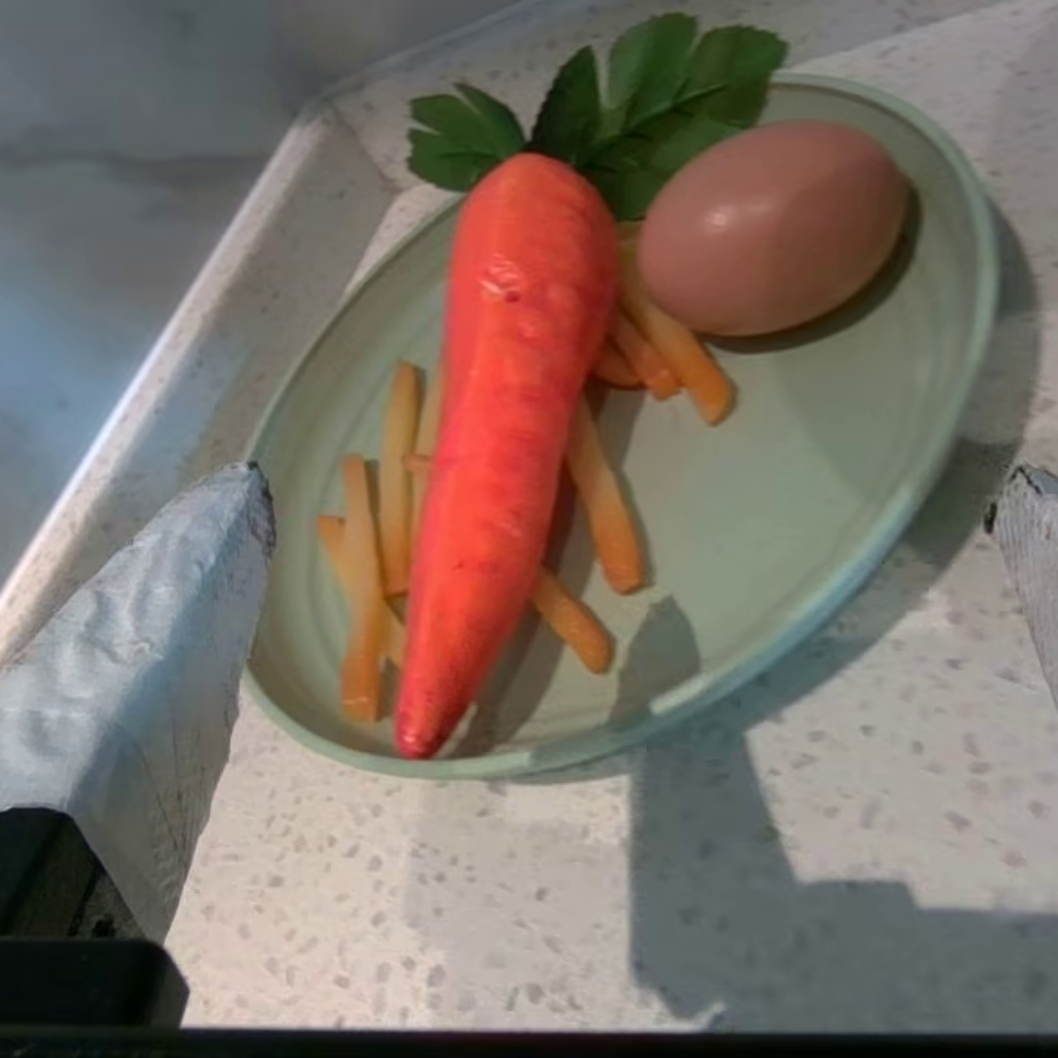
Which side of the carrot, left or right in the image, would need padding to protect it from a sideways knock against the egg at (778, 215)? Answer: Right
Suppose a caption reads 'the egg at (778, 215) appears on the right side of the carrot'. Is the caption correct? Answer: Yes
